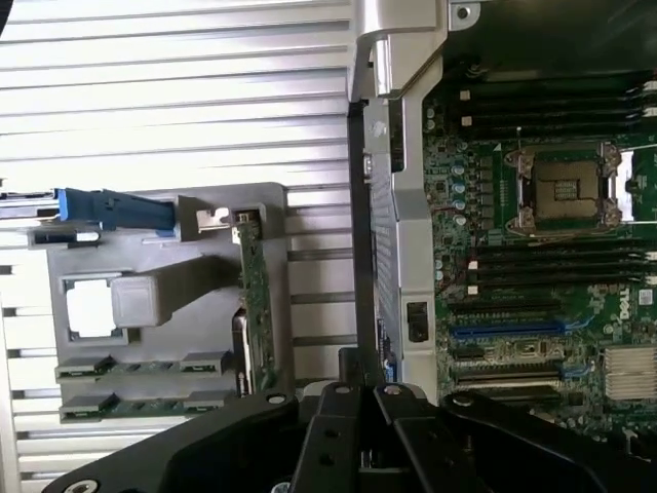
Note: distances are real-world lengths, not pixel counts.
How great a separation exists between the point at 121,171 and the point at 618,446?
0.51 metres

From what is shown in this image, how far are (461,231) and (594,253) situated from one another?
114mm

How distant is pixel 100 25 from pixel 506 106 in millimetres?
365

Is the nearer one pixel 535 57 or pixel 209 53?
pixel 535 57

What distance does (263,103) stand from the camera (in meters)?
0.36

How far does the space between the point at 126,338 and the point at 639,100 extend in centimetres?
47.6

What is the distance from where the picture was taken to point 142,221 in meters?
0.28

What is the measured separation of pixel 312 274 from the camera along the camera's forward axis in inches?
14.46

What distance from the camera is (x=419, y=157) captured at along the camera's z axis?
0.21 m

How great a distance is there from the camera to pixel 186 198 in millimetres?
337

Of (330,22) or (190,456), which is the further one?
(330,22)

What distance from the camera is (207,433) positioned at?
0.290 ft

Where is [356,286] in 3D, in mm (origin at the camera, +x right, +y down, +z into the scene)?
(25, 30, 353)

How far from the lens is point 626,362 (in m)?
0.34

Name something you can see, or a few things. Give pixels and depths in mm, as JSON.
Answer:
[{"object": "ram", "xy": [132, 368], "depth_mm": 354}]

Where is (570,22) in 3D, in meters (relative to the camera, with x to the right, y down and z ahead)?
(0.136, -0.128, 0.223)

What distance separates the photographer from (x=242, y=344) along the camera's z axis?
290 mm

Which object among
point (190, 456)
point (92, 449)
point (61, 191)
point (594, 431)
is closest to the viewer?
point (190, 456)
